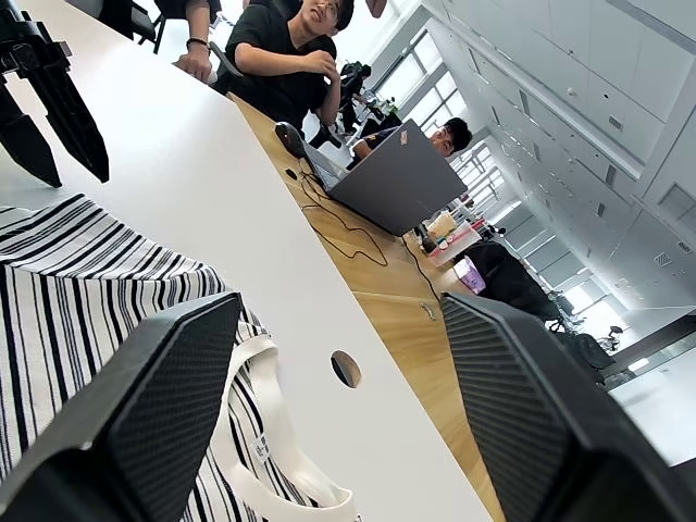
Going straight from the grey laptop seen at <392, 179> to the spot at <493, 260> covers 0.780 metres.
The grey laptop seen at <392, 179> has a depth from the camera of 0.774 metres.
Seen from the camera, the spot at <48, 274> lies at a depth of 0.219 metres.
From the viewpoint of this photo, the spot at <113, 220> is 0.285 metres away.
The camera sees the spot at <493, 260> at a depth of 1.356 metres.
